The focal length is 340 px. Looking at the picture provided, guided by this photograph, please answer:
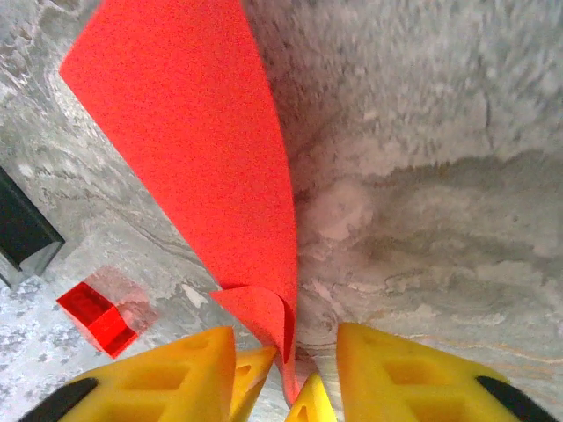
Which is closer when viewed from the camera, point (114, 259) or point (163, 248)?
point (163, 248)

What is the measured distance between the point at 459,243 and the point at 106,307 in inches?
14.52

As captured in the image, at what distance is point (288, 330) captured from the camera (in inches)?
5.23

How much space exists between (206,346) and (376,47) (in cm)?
7.3

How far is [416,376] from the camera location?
0.072 metres

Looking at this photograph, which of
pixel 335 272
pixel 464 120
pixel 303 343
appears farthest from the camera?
pixel 303 343

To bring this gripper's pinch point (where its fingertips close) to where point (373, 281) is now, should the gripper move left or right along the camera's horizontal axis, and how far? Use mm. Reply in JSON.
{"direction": "right", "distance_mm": 26}

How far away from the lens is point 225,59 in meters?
0.078

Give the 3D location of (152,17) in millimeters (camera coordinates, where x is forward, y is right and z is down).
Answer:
(80, -31, -46)

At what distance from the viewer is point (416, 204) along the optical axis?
80mm

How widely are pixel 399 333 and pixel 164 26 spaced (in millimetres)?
110

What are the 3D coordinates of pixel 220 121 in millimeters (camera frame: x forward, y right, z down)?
(90, -16, -24)

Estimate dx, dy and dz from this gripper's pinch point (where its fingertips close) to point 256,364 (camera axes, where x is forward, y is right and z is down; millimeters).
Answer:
(53, -12, 30)

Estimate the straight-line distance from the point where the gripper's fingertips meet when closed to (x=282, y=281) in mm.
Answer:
29

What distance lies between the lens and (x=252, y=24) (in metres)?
0.078

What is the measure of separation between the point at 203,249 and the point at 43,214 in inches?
10.29

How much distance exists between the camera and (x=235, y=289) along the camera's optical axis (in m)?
0.143

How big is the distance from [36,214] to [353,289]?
0.321 meters

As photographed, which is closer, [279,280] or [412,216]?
[412,216]

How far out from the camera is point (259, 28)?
3.08 inches

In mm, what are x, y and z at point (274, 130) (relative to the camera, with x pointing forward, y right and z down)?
(87, -2, -20)

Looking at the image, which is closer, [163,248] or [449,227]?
[449,227]

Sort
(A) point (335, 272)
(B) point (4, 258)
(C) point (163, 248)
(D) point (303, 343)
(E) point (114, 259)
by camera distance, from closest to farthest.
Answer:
(A) point (335, 272) < (D) point (303, 343) < (C) point (163, 248) < (E) point (114, 259) < (B) point (4, 258)

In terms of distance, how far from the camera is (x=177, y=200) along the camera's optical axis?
4.81 inches

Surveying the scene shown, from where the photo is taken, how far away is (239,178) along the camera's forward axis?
0.100 m

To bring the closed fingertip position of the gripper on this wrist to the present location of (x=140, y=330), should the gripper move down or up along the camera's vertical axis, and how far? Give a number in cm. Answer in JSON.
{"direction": "down", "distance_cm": 8.6}

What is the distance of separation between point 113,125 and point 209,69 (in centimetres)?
4.9
